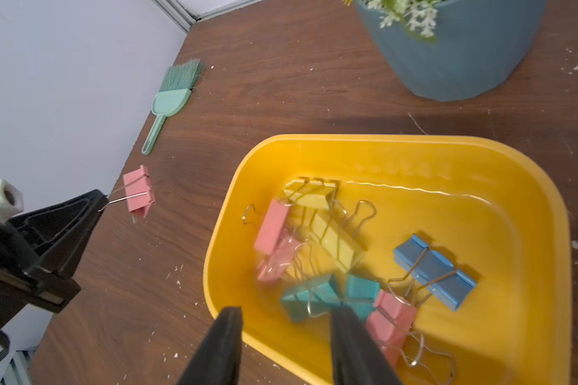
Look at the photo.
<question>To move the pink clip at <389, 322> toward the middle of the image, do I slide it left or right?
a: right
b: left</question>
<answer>b</answer>
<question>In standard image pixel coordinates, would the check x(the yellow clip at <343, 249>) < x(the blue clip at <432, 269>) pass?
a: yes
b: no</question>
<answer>a</answer>
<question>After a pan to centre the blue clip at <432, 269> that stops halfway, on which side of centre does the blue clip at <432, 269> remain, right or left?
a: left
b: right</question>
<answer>b</answer>
